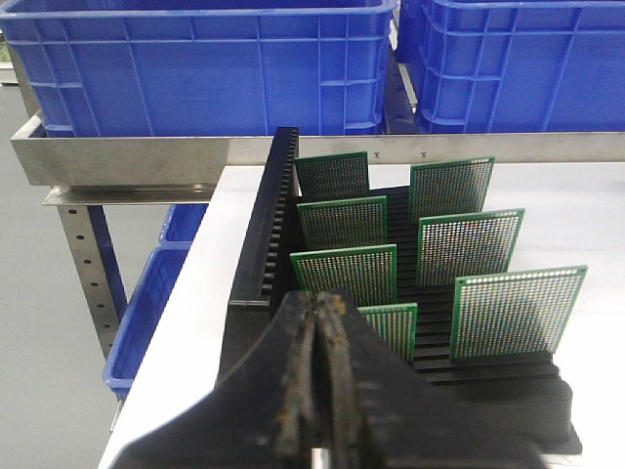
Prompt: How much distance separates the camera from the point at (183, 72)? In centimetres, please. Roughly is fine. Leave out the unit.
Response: 53

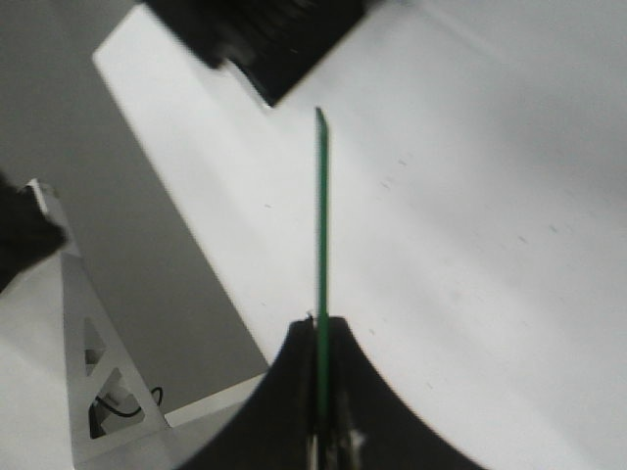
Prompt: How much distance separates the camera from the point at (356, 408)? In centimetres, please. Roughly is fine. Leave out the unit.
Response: 8

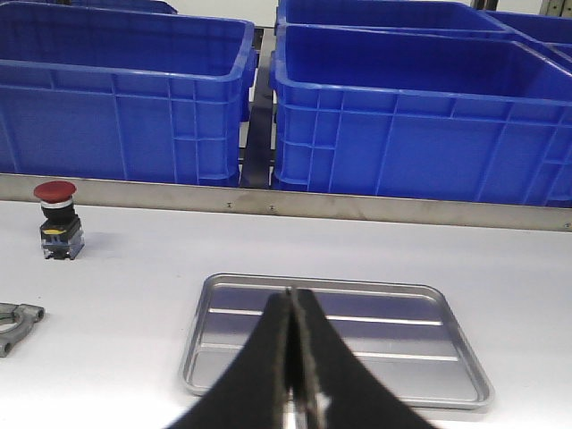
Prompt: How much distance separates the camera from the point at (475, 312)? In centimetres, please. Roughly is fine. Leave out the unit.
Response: 44

